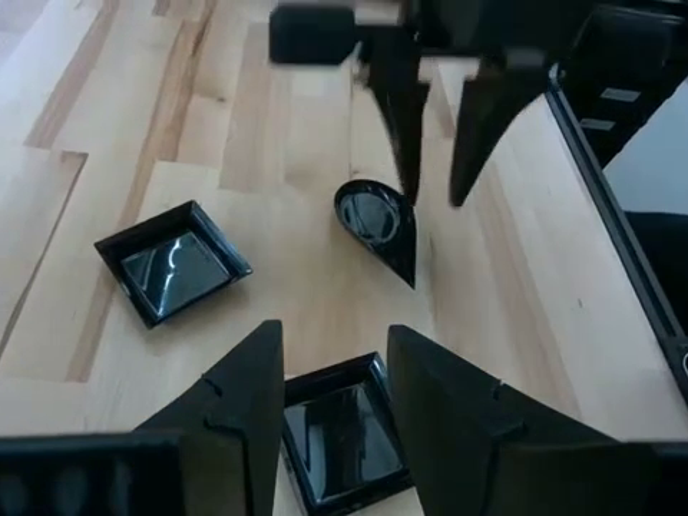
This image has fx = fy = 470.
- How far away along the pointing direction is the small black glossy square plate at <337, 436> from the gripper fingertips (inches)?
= 3
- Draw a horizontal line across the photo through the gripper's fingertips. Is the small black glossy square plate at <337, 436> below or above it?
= below
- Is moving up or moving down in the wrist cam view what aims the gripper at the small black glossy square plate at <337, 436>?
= down
